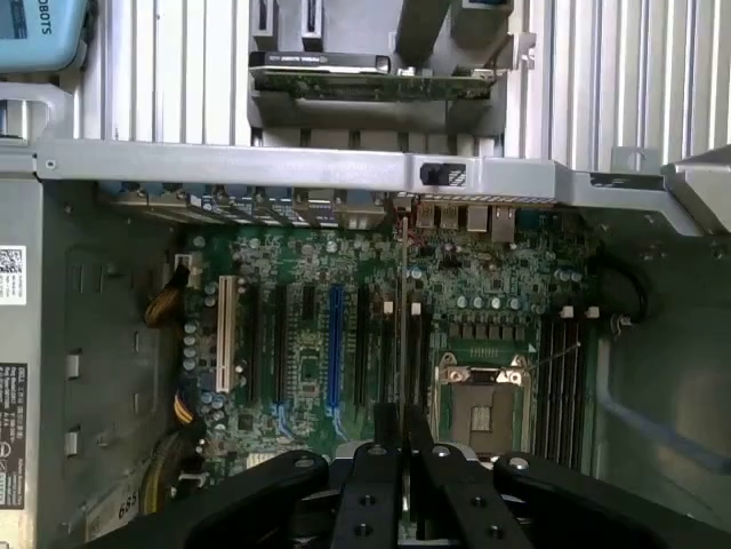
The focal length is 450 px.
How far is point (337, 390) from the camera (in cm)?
34.2
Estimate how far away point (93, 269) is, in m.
0.233
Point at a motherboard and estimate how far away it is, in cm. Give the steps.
Location: (315, 325)
Edge pixels: (181, 356), (540, 338)
Size in the image = √((540 - 181)² + (356 - 338)²) = 359 px
Real size ≈ 27.6 cm
Depth = focal length · real size / size in the image = 450 · 27.6 / 359 = 34.6 cm
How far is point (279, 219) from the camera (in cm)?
30.3
